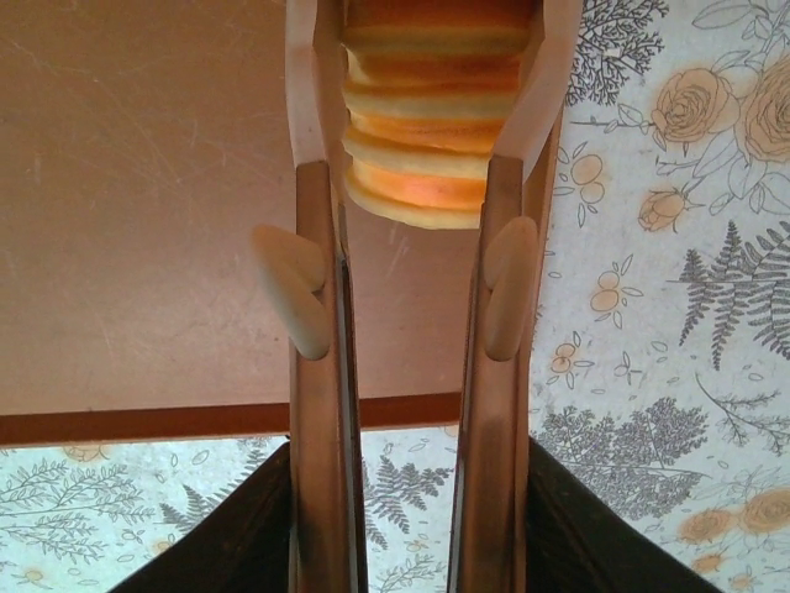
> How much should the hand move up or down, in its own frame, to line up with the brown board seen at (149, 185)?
3.1 centimeters up
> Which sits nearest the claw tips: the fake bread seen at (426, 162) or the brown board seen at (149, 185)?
the fake bread
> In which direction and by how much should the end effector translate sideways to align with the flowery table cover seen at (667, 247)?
11.3 centimeters right
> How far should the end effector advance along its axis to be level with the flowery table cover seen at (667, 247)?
about 12.2 centimeters
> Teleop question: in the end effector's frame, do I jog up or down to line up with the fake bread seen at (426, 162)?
up
